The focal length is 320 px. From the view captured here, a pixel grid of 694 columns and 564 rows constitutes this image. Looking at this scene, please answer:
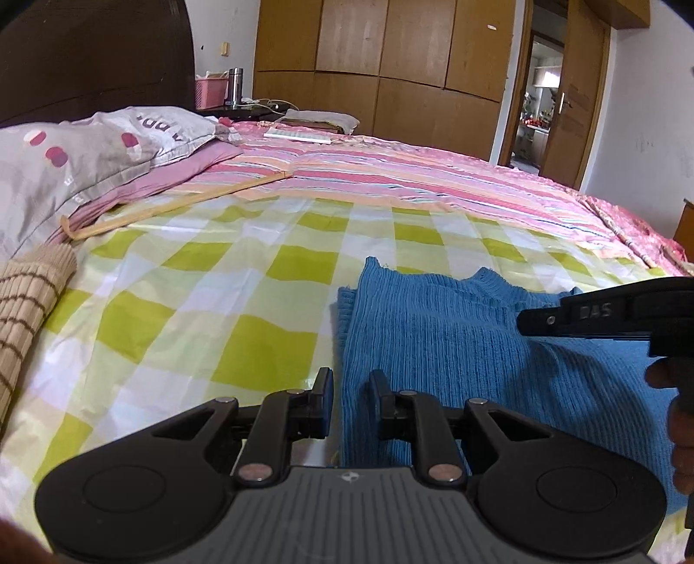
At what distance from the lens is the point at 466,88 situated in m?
1.671

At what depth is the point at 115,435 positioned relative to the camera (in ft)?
0.425

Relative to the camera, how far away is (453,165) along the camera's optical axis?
78.4 cm

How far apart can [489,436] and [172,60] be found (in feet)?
4.440

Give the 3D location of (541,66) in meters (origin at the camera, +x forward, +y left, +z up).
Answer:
(3.041, -2.684, 3.289)

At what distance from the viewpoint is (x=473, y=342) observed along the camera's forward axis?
0.189 meters

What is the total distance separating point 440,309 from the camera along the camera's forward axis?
0.220m

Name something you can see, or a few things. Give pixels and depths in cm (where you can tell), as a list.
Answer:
- pink striped quilt (412,174): 66.4 cm
- dark headboard (86,56)
- grey pillow (86,156)
- beige striped garment (26,304)
- blue knitted sweater (455,338): 19.2 cm
- wooden wardrobe (391,65): 163.8 cm

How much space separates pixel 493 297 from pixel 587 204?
2.910 feet

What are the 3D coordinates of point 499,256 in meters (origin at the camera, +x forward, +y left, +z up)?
(0.350, -0.175, 0.052)

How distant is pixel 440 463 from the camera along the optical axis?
0.062 meters

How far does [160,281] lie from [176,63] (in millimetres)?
1151

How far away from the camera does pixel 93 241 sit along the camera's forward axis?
283 mm

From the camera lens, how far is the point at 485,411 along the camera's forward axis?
8.6cm

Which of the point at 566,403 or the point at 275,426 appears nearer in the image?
the point at 275,426

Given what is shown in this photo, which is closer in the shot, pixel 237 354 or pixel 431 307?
pixel 237 354

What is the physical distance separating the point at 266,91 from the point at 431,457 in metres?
2.349

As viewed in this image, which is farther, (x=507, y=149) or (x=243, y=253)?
(x=507, y=149)
